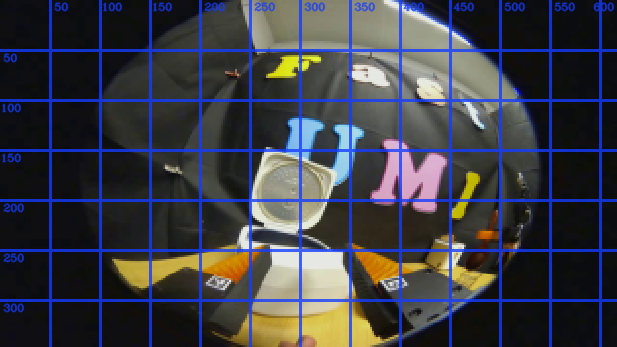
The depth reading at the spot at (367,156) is 598 millimeters.
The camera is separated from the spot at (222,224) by 657 millimeters.
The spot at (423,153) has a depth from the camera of 541 millimeters.
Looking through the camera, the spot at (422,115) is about 560 millimeters away.
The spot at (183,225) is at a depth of 515 millimeters.
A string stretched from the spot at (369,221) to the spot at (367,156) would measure 310 millimeters.
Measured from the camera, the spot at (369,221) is 595 millimeters away.
